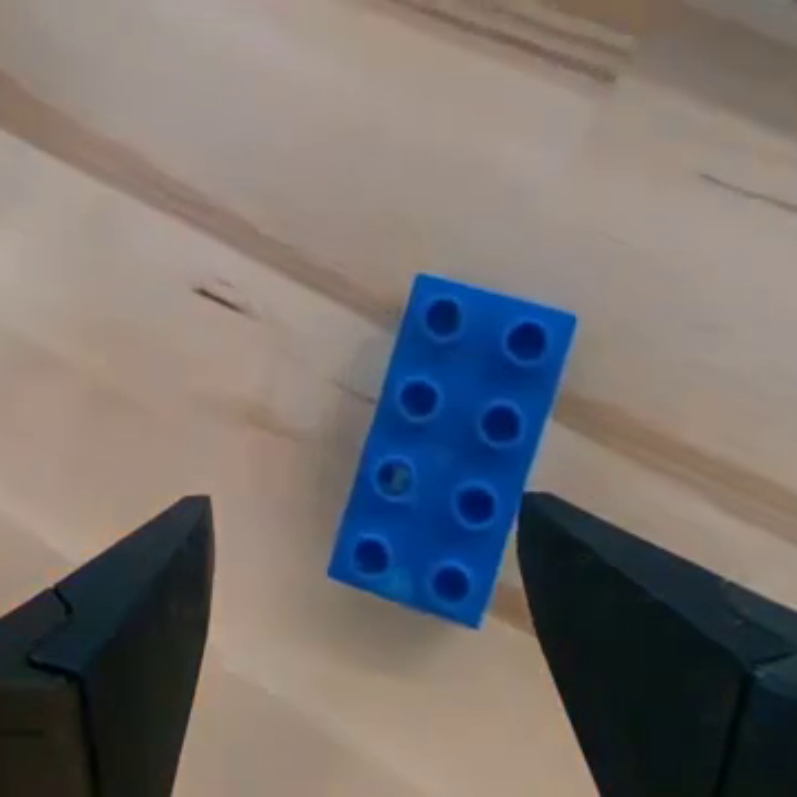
**Question:** Relative to the gripper's current aim, how far over and up or down is the blue block at pixel (x=481, y=342)? No need to be exact.
**Answer:** Go 1 in right and 1 in up.

